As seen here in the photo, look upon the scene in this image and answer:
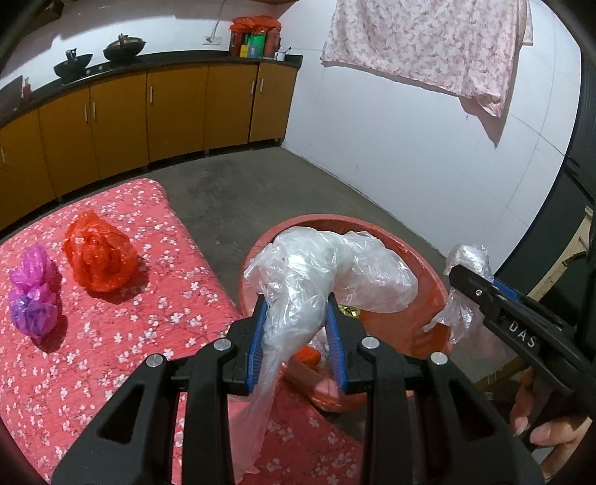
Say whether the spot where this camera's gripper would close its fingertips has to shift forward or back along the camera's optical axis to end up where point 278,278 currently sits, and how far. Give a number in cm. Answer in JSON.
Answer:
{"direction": "back", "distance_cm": 2.5}

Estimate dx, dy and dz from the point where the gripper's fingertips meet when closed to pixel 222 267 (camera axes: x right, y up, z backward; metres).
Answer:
(-0.298, -0.064, -0.743)

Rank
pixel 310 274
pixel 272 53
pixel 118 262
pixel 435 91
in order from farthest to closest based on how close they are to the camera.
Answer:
pixel 272 53
pixel 435 91
pixel 118 262
pixel 310 274

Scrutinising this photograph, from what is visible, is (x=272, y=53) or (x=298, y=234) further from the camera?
(x=272, y=53)

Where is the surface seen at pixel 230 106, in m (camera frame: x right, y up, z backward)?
(-0.479, 0.966, -1.382)

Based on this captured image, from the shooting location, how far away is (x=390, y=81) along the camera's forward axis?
102.9 cm

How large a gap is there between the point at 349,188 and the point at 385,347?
1592 millimetres

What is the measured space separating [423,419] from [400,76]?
4.823 ft

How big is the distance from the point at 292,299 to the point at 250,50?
6.499ft

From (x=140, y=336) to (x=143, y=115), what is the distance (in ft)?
4.794

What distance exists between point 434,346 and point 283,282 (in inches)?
9.69

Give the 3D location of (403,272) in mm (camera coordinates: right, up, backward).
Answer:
(68, -19, -137)

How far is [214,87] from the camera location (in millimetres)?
1204

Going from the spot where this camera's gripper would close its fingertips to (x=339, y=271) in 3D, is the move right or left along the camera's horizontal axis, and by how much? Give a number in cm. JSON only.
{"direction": "right", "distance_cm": 2.2}

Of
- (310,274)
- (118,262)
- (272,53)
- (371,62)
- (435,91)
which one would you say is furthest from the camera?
(272,53)

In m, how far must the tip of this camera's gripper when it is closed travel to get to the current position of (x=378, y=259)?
0.055

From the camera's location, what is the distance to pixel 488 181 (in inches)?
32.96

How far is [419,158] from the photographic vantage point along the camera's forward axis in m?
1.110

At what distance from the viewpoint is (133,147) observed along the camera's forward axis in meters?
1.103

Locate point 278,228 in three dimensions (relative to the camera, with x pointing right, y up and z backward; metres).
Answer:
(-0.025, 0.019, -0.302)

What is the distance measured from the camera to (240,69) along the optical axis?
1216 millimetres

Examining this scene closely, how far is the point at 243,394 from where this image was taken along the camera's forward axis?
6.0 cm

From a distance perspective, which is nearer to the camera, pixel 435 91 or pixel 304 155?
pixel 435 91

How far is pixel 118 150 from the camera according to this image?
103.4 cm

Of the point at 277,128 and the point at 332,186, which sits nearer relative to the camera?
the point at 332,186

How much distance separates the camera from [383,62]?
0.995m

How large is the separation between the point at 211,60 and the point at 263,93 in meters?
0.505
